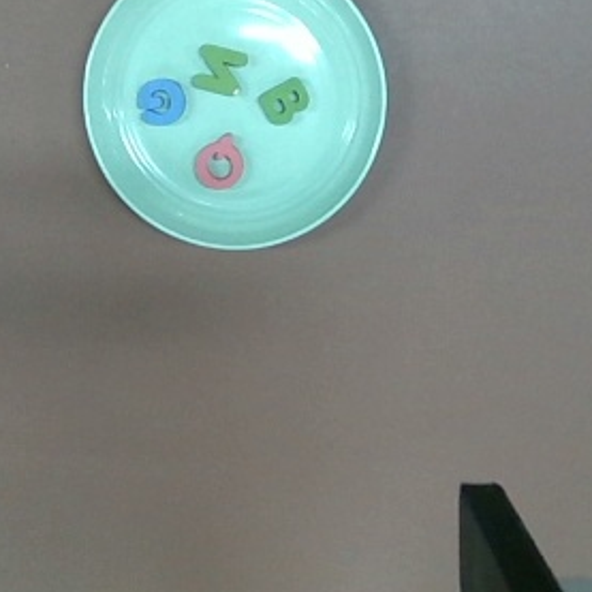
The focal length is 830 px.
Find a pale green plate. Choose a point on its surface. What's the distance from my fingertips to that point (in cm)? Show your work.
Where the fingertips would meet: at (215, 501), depth ~ 16.4 cm
Pale green plate: at (234, 73), depth ~ 56.1 cm
Ahead = object depth - fingertip depth = 56.1 - 16.4 = 39.7 cm
Right of the fingertips ~ -1.3 cm
Down from the fingertips ~ -14.5 cm
Total distance = sqrt(ahead**2 + right**2 + down**2) = sqrt(39.7**2 + (-1.3)**2 + (-14.5)**2) = 42.3 cm
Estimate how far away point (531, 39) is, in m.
0.557
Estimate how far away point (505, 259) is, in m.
0.582
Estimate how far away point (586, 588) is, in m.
0.618
